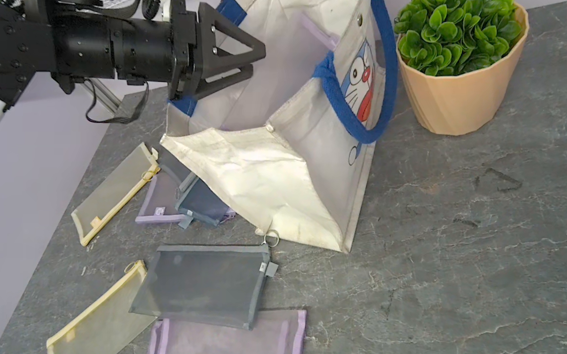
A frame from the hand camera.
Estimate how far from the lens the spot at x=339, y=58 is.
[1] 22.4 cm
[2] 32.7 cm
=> [2] 32.7 cm
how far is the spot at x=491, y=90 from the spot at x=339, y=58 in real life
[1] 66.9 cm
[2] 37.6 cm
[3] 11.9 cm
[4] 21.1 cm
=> [4] 21.1 cm
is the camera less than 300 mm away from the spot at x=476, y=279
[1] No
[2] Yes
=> [1] No
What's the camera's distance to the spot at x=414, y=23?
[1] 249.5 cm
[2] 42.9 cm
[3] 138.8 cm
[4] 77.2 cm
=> [2] 42.9 cm
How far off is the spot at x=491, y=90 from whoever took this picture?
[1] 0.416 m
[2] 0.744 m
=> [1] 0.416 m
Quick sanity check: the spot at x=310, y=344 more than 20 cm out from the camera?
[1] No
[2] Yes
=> [2] Yes
